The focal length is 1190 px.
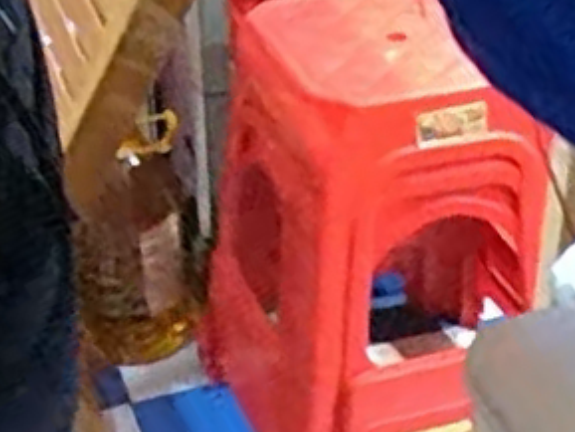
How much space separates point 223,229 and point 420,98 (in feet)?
1.37

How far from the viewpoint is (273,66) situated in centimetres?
119.5

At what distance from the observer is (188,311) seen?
1.58 metres

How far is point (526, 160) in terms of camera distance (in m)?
1.17

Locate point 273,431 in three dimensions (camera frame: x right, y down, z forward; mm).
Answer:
(-15, 234, 1291)

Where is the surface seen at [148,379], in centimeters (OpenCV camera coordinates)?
(-17.8, 21.0, 153.6)

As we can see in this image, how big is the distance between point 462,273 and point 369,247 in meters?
0.44

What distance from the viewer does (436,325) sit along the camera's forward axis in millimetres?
1604

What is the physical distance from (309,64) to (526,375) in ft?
2.28

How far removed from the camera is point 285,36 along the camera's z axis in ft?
4.05

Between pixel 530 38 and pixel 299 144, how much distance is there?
0.87 m

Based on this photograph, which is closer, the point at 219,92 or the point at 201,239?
the point at 219,92

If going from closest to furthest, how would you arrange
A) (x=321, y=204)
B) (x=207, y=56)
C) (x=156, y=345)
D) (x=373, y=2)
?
(x=321, y=204) < (x=373, y=2) < (x=207, y=56) < (x=156, y=345)

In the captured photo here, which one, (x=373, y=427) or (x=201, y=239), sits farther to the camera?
(x=201, y=239)

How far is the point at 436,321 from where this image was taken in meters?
1.60

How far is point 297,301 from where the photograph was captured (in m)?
1.27

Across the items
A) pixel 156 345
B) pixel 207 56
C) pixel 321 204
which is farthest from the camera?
pixel 156 345

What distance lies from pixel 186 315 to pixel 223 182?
0.756 ft

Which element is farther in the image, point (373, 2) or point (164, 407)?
point (164, 407)

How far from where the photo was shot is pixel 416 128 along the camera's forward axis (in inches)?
44.51

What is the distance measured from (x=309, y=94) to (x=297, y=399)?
1.107ft

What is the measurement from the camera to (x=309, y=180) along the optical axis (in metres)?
1.14

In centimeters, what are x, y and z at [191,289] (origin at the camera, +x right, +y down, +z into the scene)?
(-12.7, 9.8, 159.0)
